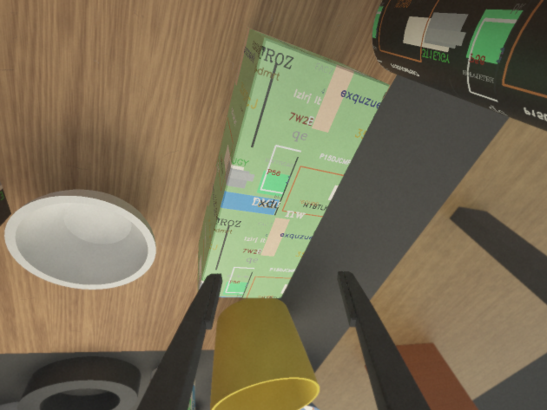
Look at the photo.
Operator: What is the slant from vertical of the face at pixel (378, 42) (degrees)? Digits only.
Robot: 0
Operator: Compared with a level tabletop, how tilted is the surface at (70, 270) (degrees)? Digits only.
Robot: 68
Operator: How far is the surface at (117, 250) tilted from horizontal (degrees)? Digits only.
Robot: 48
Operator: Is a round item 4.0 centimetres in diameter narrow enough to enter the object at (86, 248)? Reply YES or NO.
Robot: YES
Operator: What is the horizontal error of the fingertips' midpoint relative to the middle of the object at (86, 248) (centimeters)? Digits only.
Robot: 11.3
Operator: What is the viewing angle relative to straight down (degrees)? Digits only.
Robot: 38
